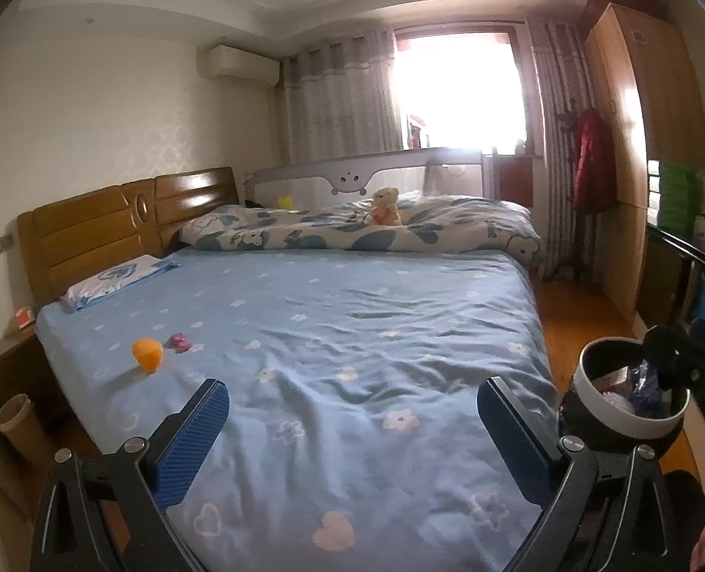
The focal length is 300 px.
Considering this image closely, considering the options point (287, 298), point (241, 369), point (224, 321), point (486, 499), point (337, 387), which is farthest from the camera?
point (287, 298)

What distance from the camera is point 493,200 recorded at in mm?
1359

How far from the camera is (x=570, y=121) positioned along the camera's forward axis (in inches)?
58.55

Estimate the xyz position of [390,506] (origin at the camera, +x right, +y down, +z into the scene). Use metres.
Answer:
(0.034, 0.195, 0.215)

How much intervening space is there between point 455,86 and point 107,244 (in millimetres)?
2747

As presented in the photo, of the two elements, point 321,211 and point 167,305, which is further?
point 321,211

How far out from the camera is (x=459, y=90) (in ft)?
6.640

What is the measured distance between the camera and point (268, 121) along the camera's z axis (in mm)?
2451

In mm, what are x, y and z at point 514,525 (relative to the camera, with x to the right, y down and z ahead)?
(143, 210, 174)

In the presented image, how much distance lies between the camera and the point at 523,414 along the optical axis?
0.078 meters

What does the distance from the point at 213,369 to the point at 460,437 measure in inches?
16.68

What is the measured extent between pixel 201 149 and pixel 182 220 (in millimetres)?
598

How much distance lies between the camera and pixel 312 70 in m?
2.254

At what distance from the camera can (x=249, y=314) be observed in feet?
2.412

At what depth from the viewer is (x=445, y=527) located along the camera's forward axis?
185 mm

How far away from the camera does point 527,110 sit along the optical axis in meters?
1.759

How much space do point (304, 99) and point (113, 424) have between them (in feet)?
9.250

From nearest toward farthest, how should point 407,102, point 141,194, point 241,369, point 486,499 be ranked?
point 486,499 < point 241,369 < point 141,194 < point 407,102

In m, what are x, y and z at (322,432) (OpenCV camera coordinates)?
(-0.034, 0.169, 0.319)

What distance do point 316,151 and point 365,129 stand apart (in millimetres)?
510

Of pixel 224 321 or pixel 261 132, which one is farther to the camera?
pixel 261 132

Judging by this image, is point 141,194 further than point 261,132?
No

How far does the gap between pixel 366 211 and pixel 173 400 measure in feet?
4.332
